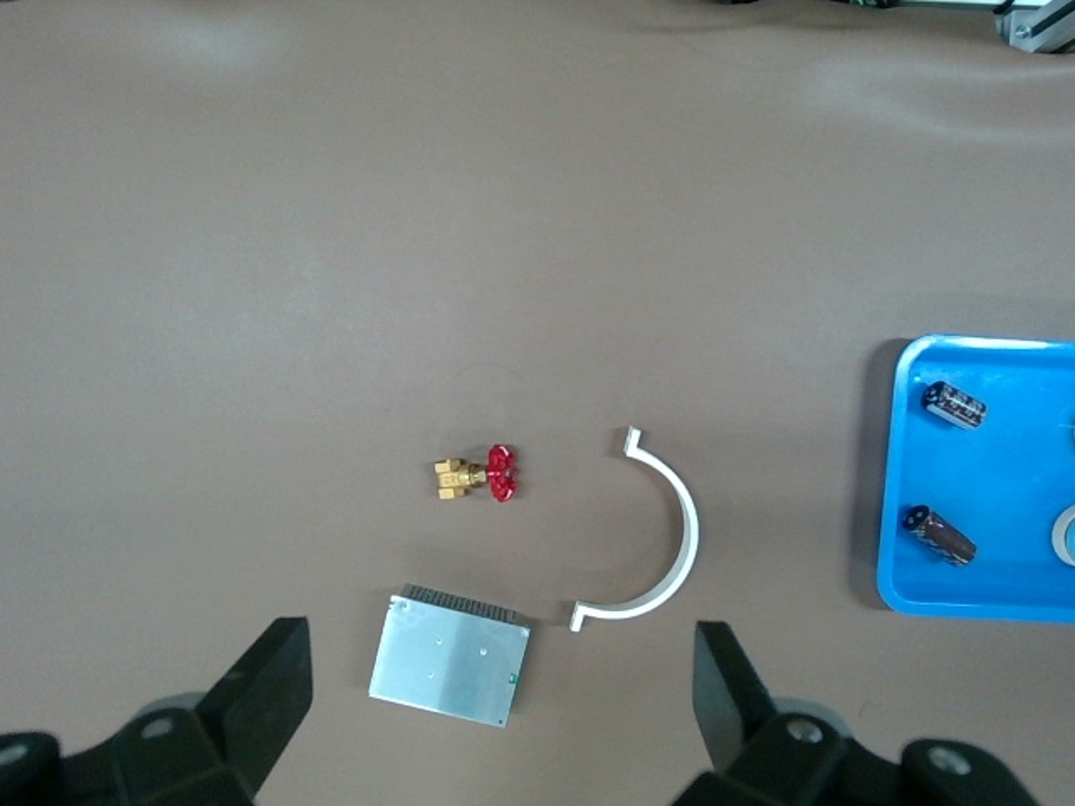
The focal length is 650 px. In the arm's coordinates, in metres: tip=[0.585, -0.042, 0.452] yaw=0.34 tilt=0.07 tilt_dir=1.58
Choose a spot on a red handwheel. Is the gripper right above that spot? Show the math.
Red handwheel: at (501, 460)
Going straight down, the gripper lands at: (522, 465)
Gap right in the picture ≈ -0.018 m
Gap up in the picture ≈ 0.009 m
Picture right, in the arm's axes = (cos(yaw), sin(yaw)) = (cos(0.34), sin(0.34)) = (0.943, 0.333)
Picture up, in the arm's axes = (-sin(yaw), cos(yaw)) = (-0.333, 0.943)
Move = gap right * picture right + gap up * picture up = -0.018 * (0.943, 0.333) + 0.009 * (-0.333, 0.943) = (-0.020, 0.002) m
Target = tip + move = (0.585, -0.042) + (-0.020, 0.002) = (0.565, -0.040) m
Distance to move = sqrt((-0.020)^2 + 0.002^2) = 0.02010 m
Lined up (within 0.02 m)? 0.02010 >= 0.02, so no
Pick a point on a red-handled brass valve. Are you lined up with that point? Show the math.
Red-handled brass valve: at (457, 477)
Going straight down, the gripper lands at: (522, 465)
Gap right in the picture ≈ -0.059 m
Gap up in the picture ≈ -0.007 m
Picture right, in the arm's axes = (cos(yaw), sin(yaw)) = (cos(0.34), sin(0.34)) = (0.943, 0.333)
Picture up, in the arm's axes = (-sin(yaw), cos(yaw)) = (-0.333, 0.943)
Move = gap right * picture right + gap up * picture up = -0.059 * (0.943, 0.333) + (-0.007) * (-0.333, 0.943) = (-0.053, -0.026) m
Target = tip + move = (0.585, -0.042) + (-0.053, -0.026) = (0.532, -0.068) m
Distance to move = sqrt((-0.053)^2 + (-0.026)^2) = 0.059 m
Lined up (within 0.02 m)? 0.059 >= 0.02, so no
